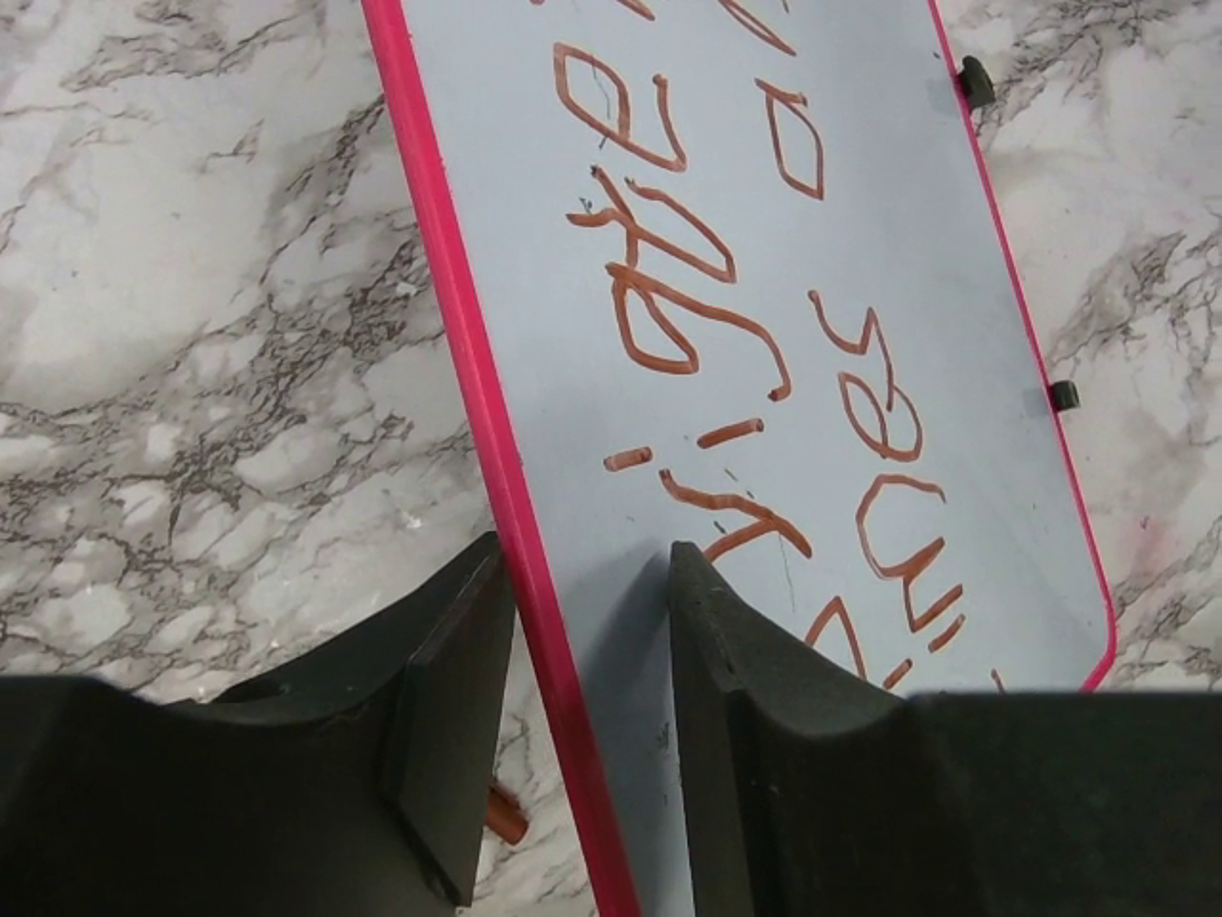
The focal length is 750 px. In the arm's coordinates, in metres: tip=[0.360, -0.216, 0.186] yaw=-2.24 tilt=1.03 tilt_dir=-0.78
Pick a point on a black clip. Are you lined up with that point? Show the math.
Black clip: at (974, 77)
Where the gripper would land if lowered straight down: (584, 561)
Offset right in the image: about 0.188 m
Offset up in the image: about 0.212 m
Image right, in the arm's axes = (cos(yaw), sin(yaw)) = (cos(-2.24), sin(-2.24)) = (-0.620, -0.784)
Image up, in the arm's axes = (-sin(yaw), cos(yaw)) = (0.784, -0.620)
Move = offset right * image right + offset up * image up = 0.188 * (-0.620, -0.784) + 0.212 * (0.784, -0.620) = (0.050, -0.279) m
Target = tip + move = (0.360, -0.216) + (0.050, -0.279) = (0.410, -0.495) m
Length of the move = sqrt(0.050^2 + (-0.279)^2) = 0.283 m
Lined up (within 0.02 m)? 0.283 >= 0.02, so no
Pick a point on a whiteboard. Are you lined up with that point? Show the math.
Whiteboard: at (739, 329)
Where the gripper would land if lowered straight down: (584, 561)
Offset right in the image: about 0.041 m
Offset up in the image: about 0.056 m
Image right, in the arm's axes = (cos(yaw), sin(yaw)) = (cos(-2.24), sin(-2.24)) = (-0.620, -0.784)
Image up, in the arm's axes = (-sin(yaw), cos(yaw)) = (0.784, -0.620)
Move = offset right * image right + offset up * image up = 0.041 * (-0.620, -0.784) + 0.056 * (0.784, -0.620) = (0.018, -0.067) m
Target = tip + move = (0.360, -0.216) + (0.018, -0.067) = (0.378, -0.283) m
Length of the move = sqrt(0.018^2 + (-0.067)^2) = 0.069 m
Lined up (within 0.02 m)? 0.069 >= 0.02, so no
